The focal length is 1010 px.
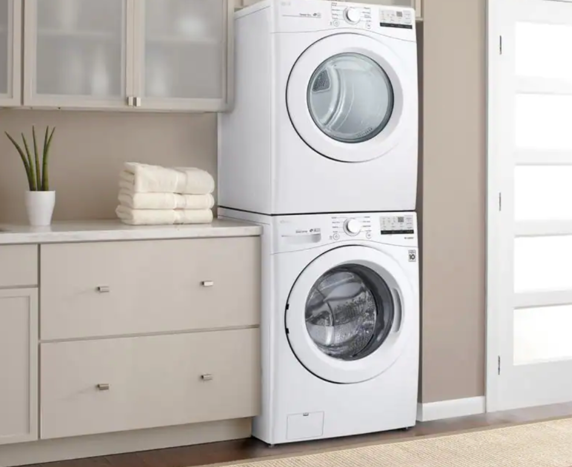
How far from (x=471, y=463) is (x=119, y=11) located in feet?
6.98

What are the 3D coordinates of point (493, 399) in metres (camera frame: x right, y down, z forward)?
(0.92, 0.74, 4.48)

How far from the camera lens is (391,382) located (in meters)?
4.06

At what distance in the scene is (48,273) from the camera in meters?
3.53

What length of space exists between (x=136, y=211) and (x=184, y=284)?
0.33 meters

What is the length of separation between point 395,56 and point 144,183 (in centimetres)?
111

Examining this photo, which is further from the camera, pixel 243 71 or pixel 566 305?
pixel 566 305

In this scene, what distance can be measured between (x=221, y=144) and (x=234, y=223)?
438 mm

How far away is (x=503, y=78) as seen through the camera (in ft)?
14.6

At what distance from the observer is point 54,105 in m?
3.76

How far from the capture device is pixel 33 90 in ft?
12.2

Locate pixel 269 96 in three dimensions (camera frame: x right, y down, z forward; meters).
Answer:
(-0.06, -0.52, 3.79)

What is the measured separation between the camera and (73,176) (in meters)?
4.08

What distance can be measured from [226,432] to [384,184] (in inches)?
45.7

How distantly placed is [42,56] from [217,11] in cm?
72

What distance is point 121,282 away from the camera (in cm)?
364

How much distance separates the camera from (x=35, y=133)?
401 cm

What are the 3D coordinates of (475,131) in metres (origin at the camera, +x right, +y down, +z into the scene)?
(0.83, -0.45, 4.40)

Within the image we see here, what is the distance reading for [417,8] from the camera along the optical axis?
426 centimetres

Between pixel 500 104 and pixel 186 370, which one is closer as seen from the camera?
pixel 186 370

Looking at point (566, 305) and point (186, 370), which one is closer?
point (186, 370)
